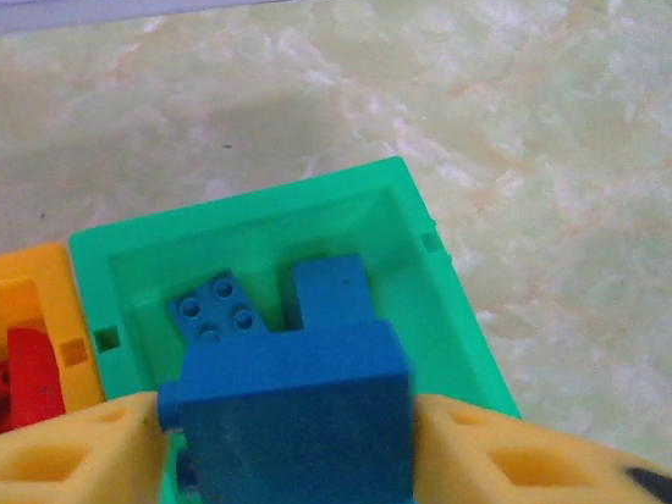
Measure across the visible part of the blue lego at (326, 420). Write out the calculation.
Real span ~ 3.8 cm
Opposite edges: (187, 439), (411, 409)
Apparent span = sqrt((411 - 187)**2 + (439 - 409)**2) = 226 px
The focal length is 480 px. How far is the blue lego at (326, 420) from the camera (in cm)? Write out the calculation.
Distance from the camera = focal length * real span / apparent span = 480 * 3.8 / 226 = 8.1 cm
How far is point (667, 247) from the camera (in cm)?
29.0
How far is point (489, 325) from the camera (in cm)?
25.1
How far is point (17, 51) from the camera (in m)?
0.249
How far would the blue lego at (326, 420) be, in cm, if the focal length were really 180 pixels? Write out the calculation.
Distance from the camera = focal length * real span / apparent span = 180 * 3.8 / 226 = 3.0 cm
